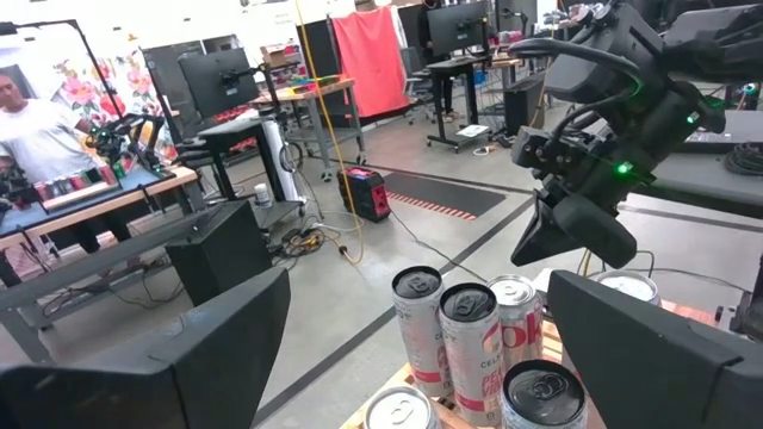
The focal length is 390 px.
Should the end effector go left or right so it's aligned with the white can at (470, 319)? Right
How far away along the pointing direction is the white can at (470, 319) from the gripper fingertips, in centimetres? Roughly 19.9 centimetres
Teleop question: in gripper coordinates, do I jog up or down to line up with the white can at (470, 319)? Down
